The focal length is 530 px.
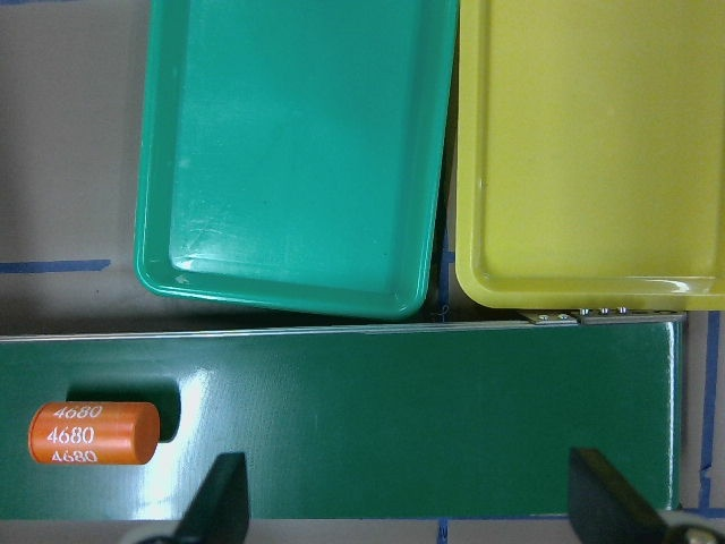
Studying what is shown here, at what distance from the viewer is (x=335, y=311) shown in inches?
17.62

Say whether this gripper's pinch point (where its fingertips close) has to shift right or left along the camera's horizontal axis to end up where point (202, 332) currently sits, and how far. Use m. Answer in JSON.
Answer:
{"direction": "left", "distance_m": 0.139}

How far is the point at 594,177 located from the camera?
17.78 inches

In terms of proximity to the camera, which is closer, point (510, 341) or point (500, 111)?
point (510, 341)

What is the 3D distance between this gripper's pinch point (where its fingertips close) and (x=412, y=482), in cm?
27.4

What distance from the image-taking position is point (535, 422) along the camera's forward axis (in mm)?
403

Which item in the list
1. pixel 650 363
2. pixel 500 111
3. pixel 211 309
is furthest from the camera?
pixel 211 309

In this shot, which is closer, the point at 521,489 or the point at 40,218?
the point at 521,489

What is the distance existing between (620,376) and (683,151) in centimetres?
20.4

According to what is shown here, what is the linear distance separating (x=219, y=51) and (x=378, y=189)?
18.2 cm

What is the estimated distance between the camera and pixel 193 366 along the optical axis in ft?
1.35

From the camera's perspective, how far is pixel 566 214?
0.46 meters

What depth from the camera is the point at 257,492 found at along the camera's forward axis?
419 mm

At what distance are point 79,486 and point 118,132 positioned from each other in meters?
0.30

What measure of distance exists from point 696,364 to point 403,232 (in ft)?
0.93

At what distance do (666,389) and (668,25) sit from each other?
299 millimetres

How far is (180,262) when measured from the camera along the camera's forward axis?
471 millimetres

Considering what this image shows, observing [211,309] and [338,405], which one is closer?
[338,405]

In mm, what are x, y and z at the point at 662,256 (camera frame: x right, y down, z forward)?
(257, -13, 455)

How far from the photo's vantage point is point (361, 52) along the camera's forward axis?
451mm

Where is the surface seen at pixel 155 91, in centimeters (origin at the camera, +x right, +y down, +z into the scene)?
(-17.5, -15.2, 44.1)

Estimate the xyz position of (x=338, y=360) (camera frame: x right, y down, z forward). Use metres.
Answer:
(-0.021, 0.068, 0.406)

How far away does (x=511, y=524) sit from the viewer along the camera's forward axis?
48.2 centimetres

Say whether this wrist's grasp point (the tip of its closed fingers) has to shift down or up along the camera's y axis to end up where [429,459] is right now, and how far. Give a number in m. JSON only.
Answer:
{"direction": "down", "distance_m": 0.088}

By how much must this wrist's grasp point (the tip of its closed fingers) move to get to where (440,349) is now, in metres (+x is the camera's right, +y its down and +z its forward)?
(0.046, 0.001, 0.241)

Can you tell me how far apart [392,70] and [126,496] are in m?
0.42

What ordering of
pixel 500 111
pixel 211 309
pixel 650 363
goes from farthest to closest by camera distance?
1. pixel 211 309
2. pixel 500 111
3. pixel 650 363
